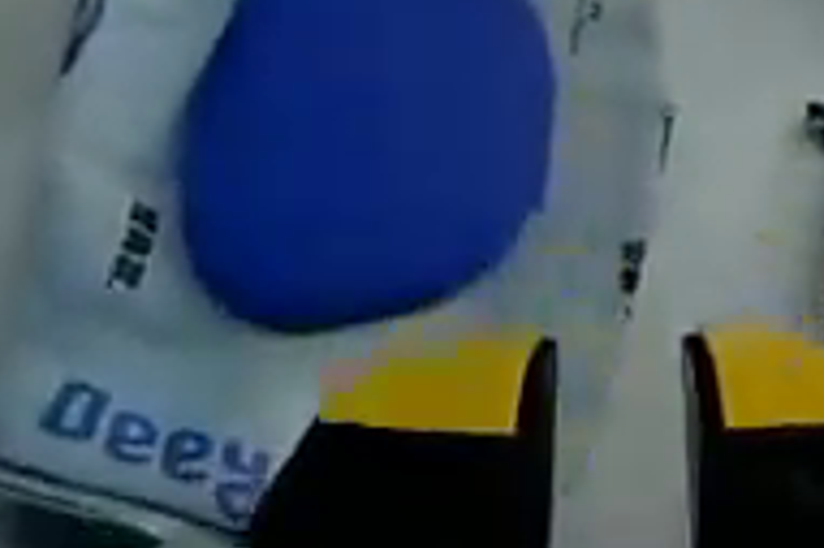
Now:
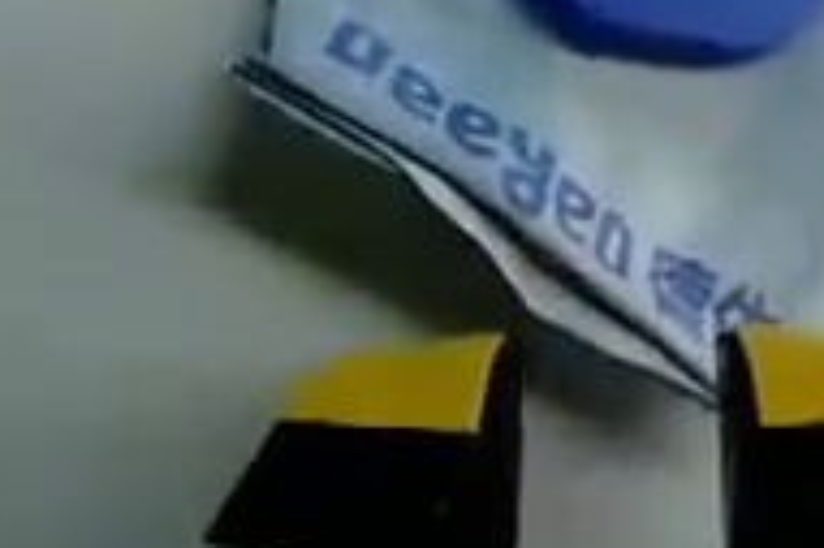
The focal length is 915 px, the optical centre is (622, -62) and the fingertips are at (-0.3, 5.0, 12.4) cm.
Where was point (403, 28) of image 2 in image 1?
[115, 374]
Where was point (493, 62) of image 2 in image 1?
[203, 378]
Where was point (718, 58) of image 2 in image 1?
[430, 295]
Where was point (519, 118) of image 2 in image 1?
[232, 428]
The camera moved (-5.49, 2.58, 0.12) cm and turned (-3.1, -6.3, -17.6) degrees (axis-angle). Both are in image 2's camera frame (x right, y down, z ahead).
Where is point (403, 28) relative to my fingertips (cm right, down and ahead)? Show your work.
In image 1: (115, 374)
Lens distortion: too large to triangulate
Estimated depth: about 13.3 cm
Right of the camera = (x - centre x) * depth / focal length = (403 - 622) * 13.3 / 915 = -3.2 cm
Down from the camera = (y - centre y) * depth / focal length = (28 - (-62)) * 13.3 / 915 = 1.3 cm
Offset = (right, down, depth) - fingertips = (-3.2, 1.3, 13.3) - (-0.3, 5.0, 12.4) = (-2.9, -3.7, 0.9) cm
Would closing now pinch that exact spot? no
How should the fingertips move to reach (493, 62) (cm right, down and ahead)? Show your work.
In image 1: (203, 378)
Lens distortion: too large to triangulate
Estimated depth: about 14.4 cm
Right of the camera = (x - centre x) * depth / focal length = (493 - 622) * 14.4 / 915 = -2.0 cm
Down from the camera = (y - centre y) * depth / focal length = (62 - (-62)) * 14.4 / 915 = 2.0 cm
Offset = (right, down, depth) - fingertips = (-2.0, 2.0, 14.4) - (-0.3, 5.0, 12.4) = (-1.7, -3.0, 2.0) cm
Would closing now pinch that exact spot? no
